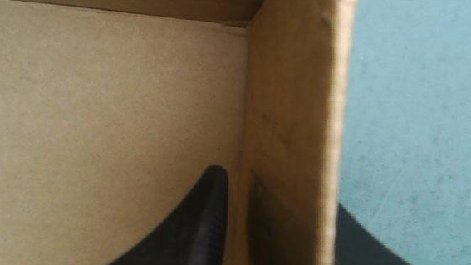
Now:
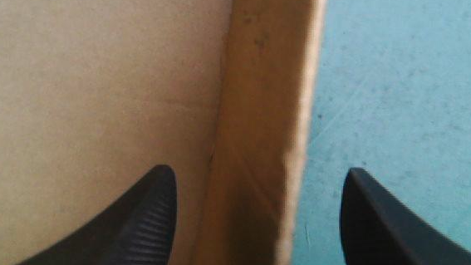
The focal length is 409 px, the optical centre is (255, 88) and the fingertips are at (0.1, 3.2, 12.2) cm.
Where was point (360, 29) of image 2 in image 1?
[377, 136]
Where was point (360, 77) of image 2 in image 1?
[383, 189]
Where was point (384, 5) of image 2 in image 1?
[400, 109]
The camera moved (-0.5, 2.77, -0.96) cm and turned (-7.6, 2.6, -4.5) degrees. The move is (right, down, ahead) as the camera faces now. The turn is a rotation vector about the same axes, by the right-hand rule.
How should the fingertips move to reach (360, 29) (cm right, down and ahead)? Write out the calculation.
Match in image 1: (377, 136)
Lens distortion: small
Corrected for the turn = (377, 136) rotated by (7.6, -2.6, 4.5) degrees = (354, 90)
Parallax in y = 90 − 29 = 61 px
Pixels from centre = 90 − 88 = 2 px
Depth = (focal length × move down − pixels from centre × move ahead) / parallax = (409 × 2.77 − 2 × (-0.96)) / 61 = (1132.93 − (-1.92)) / 61 = 1134.85 / 61 = 18.6 cm
Right of the camera = (x − centre x) × depth / focal length = (360 − 255) × 18.6 / 409 = 4.8 cm
Down from the camera = (y − centre y) × depth / focal length = (29 − 88) × 18.6 / 409 = -2.7 cm
From the fingertips = (right, down, depth) − fingertips = (4.8, -2.7, 18.6) − (0.1, 3.2, 12.2) = (4.7, -5.9, 6.4) cm
Would the fingertips close on that exact spot? no
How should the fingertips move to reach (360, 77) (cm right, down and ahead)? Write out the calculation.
Match in image 1: (383, 189)
Lens distortion: small
Corrected for the turn = (383, 189) rotated by (7.6, -2.6, 4.5) degrees = (354, 141)
Parallax in y = 141 − 77 = 64 px
Pixels from centre = 141 − 88 = 53 px
Depth = (focal length × move down − pixels from centre × move ahead) / parallax = (409 × 2.77 − 53 × (-0.96)) / 64 = (1132.93 − (-50.88)) / 64 = 1183.81 / 64 = 18.5 cm
Right of the camera = (x − centre x) × depth / focal length = (360 − 255) × 18.5 / 409 = 4.7 cm
Down from the camera = (y − centre y) × depth / focal length = (77 − 88) × 18.5 / 409 = -0.5 cm
From the fingertips = (right, down, depth) − fingertips = (4.7, -0.5, 18.5) − (0.1, 3.2, 12.2) = (4.6, -3.7, 6.3) cm
Would the fingertips close on that exact spot? no
